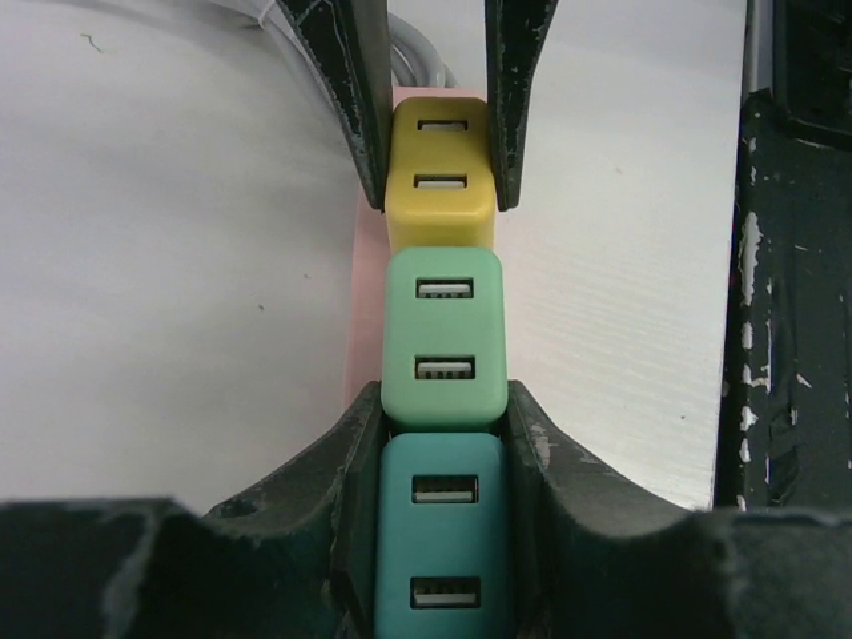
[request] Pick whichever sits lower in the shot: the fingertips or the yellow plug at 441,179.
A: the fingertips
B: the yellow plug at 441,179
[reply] A: the fingertips
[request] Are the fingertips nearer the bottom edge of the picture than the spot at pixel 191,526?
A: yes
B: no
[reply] B: no
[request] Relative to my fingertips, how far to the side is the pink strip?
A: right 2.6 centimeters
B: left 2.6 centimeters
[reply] B: left 2.6 centimeters
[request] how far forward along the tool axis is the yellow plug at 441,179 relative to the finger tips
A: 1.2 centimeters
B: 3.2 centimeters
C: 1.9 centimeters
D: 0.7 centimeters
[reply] B: 3.2 centimeters
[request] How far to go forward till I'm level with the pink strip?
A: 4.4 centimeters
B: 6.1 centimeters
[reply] B: 6.1 centimeters
